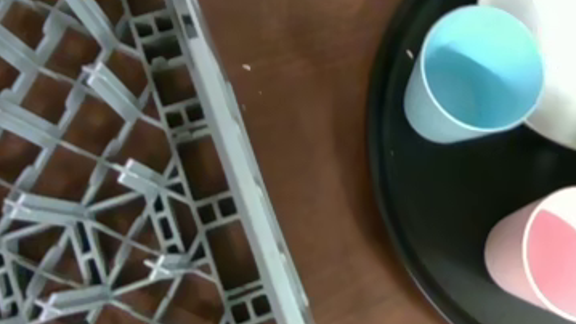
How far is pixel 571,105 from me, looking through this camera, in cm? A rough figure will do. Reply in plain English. 38 cm.
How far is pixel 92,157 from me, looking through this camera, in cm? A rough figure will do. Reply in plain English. 36 cm.
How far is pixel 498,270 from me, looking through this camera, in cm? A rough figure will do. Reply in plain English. 33 cm.
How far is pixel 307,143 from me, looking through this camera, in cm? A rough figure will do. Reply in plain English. 37 cm.
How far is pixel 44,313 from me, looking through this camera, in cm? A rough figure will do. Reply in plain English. 33 cm.
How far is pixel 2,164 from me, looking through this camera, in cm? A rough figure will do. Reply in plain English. 36 cm.
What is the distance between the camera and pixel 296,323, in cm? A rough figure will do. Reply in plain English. Roughly 25 cm.
